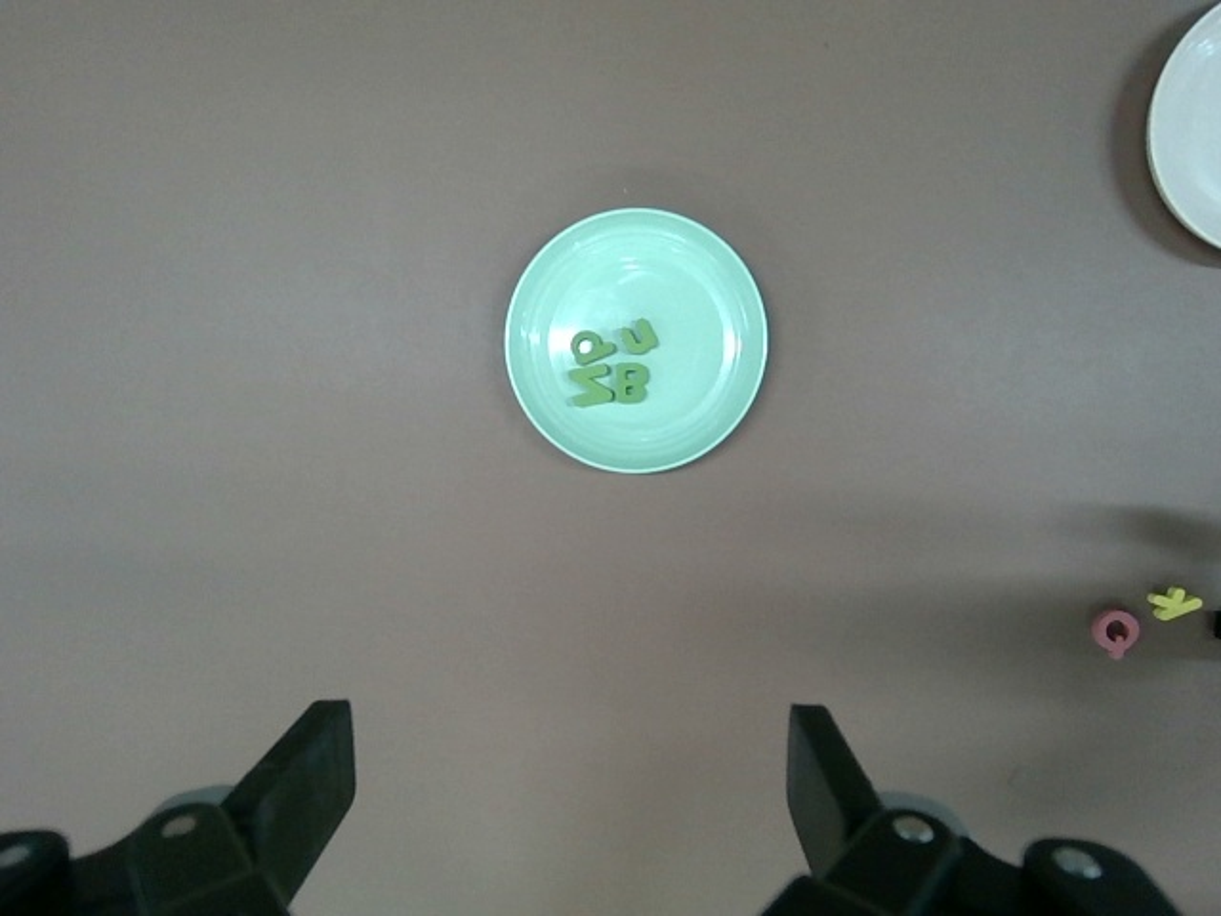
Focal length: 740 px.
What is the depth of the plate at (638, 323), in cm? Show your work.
Real size ≈ 20.0 cm
Edges: (636, 208), (636, 472)
Size in the image = 472 − 208 = 264 px
Depth = focal length × real size / size in the image = 740 × 20.0 / 264 = 56.1 cm
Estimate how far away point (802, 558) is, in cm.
59.7
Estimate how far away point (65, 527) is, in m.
0.619
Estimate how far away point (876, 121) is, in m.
0.565
